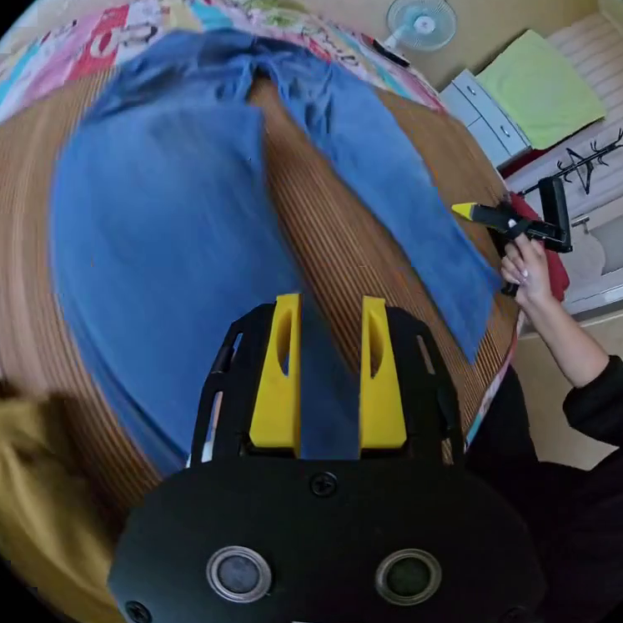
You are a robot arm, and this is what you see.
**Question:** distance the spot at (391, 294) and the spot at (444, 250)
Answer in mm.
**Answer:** 173

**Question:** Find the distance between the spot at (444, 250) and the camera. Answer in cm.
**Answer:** 35.2

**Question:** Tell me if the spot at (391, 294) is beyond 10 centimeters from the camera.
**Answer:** yes

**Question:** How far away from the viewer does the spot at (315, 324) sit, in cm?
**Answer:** 22.5

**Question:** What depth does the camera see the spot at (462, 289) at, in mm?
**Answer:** 349

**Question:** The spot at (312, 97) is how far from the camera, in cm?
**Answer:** 31.5

